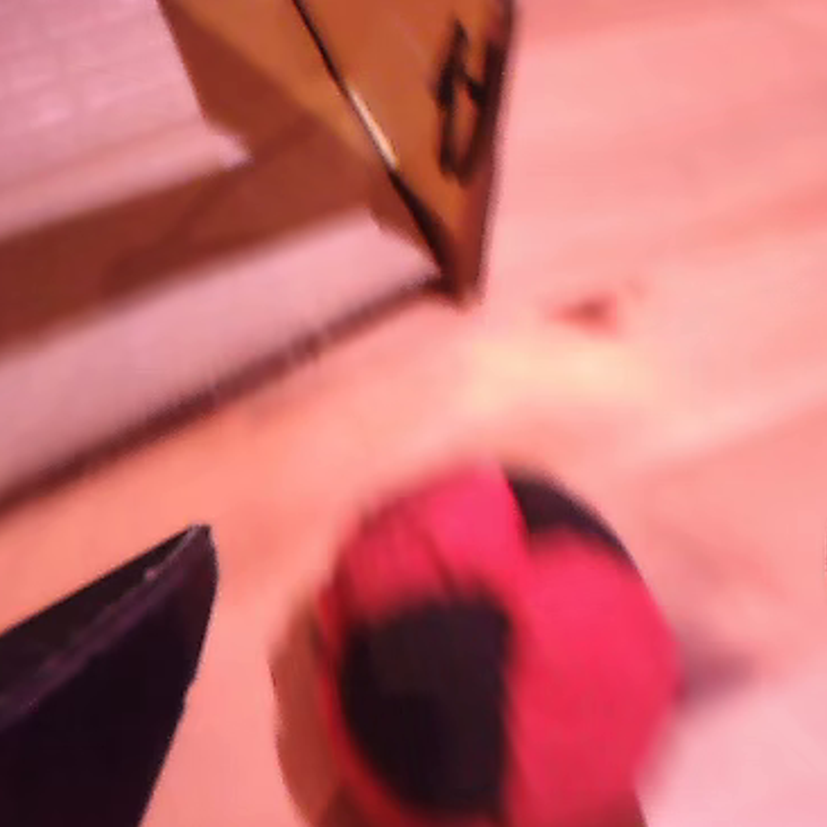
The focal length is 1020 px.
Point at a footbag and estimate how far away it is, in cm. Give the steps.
Pixel: (486, 678)
Opposite edges: (323, 667), (677, 656)
Size in the image = sqrt((677 - 323)^2 + (667 - 656)^2) = 354 px
Physical size ≈ 5.1 cm
Depth = focal length * physical size / size in the image = 1020 * 5.1 / 354 = 14.7 cm
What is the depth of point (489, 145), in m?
0.203
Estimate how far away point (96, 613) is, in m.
0.103
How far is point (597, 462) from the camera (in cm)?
20.8
